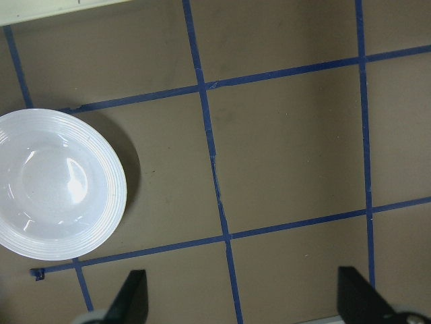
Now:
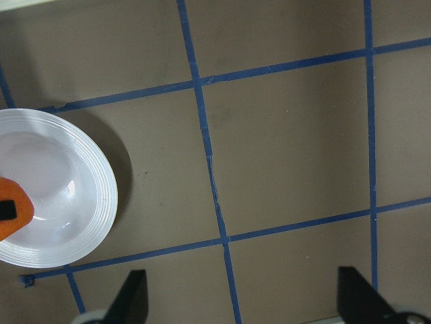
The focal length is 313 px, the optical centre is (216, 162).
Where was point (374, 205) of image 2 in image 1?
[370, 205]
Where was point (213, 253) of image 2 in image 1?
[215, 250]
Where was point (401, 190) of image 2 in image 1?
[396, 191]
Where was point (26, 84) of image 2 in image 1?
[45, 87]
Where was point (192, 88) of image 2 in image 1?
[198, 92]
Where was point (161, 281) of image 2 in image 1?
[166, 277]
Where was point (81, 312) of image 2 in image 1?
[88, 308]
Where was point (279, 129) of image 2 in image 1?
[278, 131]
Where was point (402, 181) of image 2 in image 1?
[396, 182]
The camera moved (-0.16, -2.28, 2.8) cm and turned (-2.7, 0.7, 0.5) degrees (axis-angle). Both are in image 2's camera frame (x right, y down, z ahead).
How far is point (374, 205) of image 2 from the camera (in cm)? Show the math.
Same point in image 1: (370, 205)
Lens distortion: small
With the camera's turn undone = (370, 205) rotated by (2.7, -0.7, -0.5) degrees = (365, 189)
Parallax in y = 189 − 205 = -16 px
Pixels from centre = 189 − 162 = 27 px
Depth = (focal length × move down − pixels from centre × move ahead) ÷ parallax = (313 × (-2.28) − 27 × 2.8) ÷ (-16) = (-713.64 − 75.6) ÷ (-16) = -789.24 ÷ (-16) = 49.3 cm
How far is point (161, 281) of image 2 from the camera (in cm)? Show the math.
Same point in image 1: (166, 277)
Lens distortion: small
With the camera's turn undone = (166, 277) rotated by (2.7, -0.7, -0.5) degrees = (164, 261)
Parallax in y = 261 − 281 = -20 px
Pixels from centre = 261 − 162 = 99 px
Depth = (focal length × move down − pixels from centre × move ahead) ÷ parallax = (313 × (-2.28) − 99 × 2.8) ÷ (-20) = (-713.64 − 277.2) ÷ (-20) = -990.84 ÷ (-20) = 49.5 cm
